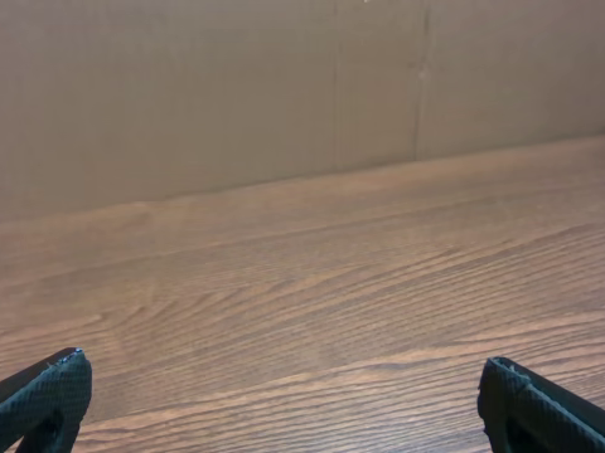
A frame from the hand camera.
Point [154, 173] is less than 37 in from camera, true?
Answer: yes
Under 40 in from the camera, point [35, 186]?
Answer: yes
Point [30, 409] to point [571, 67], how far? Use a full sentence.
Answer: The segment joining point [30, 409] and point [571, 67] has a length of 33.5 in.
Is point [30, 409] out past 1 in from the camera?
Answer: yes
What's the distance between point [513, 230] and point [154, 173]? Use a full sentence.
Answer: The direct distance between point [513, 230] and point [154, 173] works out to 18.5 in.
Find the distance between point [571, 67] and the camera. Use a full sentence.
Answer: Along the camera's viewing axis, point [571, 67] is 27.4 in out.
